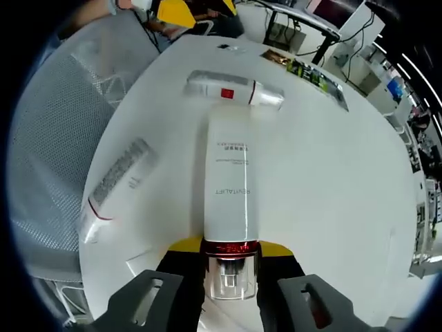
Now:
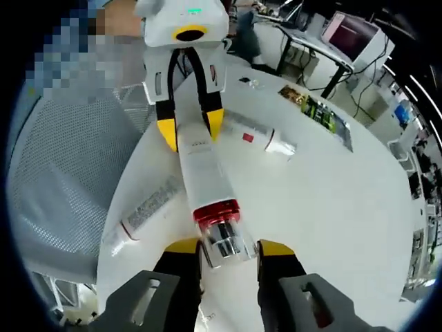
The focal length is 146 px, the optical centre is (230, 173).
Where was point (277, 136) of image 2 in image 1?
[260, 85]
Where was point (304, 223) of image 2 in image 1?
[305, 184]
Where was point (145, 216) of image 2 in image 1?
[109, 186]
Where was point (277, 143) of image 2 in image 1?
[261, 92]
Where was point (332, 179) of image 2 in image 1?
[330, 136]
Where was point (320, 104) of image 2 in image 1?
[307, 66]
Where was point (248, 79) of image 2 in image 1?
[228, 46]
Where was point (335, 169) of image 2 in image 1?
[333, 127]
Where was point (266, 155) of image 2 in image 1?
[252, 109]
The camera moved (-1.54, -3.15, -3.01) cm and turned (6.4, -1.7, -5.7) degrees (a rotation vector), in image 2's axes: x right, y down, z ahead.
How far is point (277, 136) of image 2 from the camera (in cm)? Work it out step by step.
Same point in image 1: (260, 85)
Lens distortion: too large to triangulate
Depth ≈ 19.2 cm
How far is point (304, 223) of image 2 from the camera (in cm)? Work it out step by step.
Same point in image 1: (305, 184)
Lens distortion: too large to triangulate
Depth ≈ 17.7 cm
